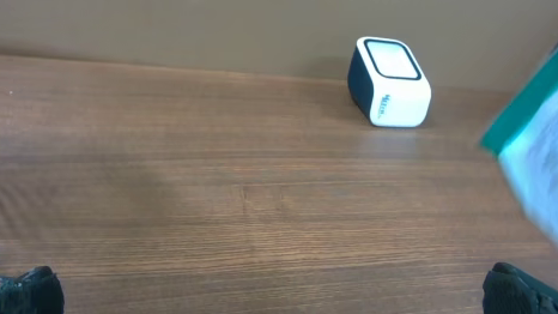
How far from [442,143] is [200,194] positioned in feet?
1.108

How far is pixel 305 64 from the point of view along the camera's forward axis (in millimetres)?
627

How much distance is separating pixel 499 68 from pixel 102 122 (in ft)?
2.190

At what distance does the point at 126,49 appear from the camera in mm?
564

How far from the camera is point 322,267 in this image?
313mm

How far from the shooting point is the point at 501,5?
626mm

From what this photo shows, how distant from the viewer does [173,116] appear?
1.531ft

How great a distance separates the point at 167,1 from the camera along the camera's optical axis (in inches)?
21.09

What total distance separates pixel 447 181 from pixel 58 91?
0.479m

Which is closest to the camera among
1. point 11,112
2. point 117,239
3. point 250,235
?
point 117,239

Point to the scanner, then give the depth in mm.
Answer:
[389, 82], 508 mm

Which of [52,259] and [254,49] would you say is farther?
[254,49]

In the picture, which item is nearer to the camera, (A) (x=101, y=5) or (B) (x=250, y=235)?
(B) (x=250, y=235)

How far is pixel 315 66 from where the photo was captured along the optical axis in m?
0.632

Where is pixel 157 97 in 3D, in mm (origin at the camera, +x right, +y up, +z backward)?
(-156, 76, -499)

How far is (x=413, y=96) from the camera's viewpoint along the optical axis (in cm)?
51.3

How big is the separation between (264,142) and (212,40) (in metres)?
0.216

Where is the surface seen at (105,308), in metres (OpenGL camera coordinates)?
(-0.113, -0.099, -0.256)
